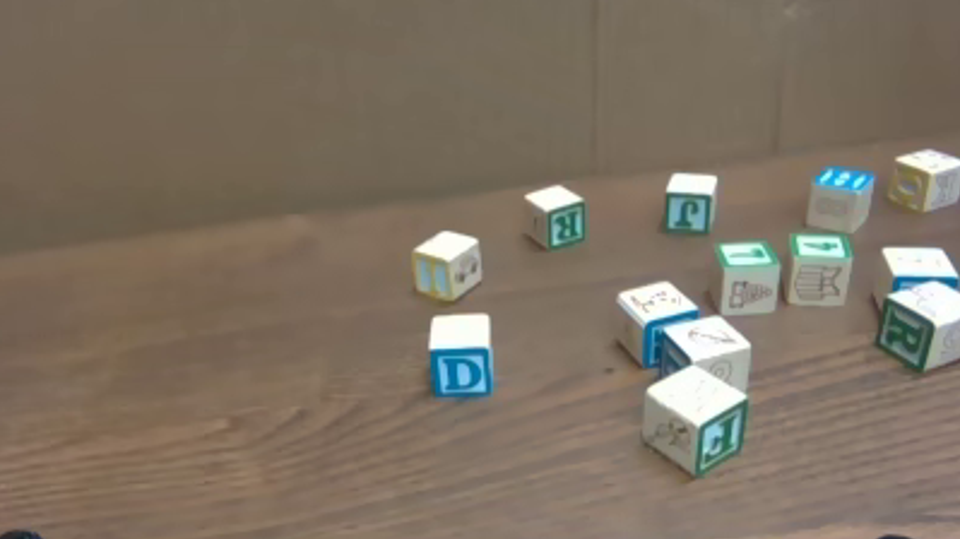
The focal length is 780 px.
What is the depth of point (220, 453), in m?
0.38
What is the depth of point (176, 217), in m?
0.65
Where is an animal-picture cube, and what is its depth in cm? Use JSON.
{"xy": [653, 304], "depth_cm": 39.5}
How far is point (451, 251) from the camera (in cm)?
46.7
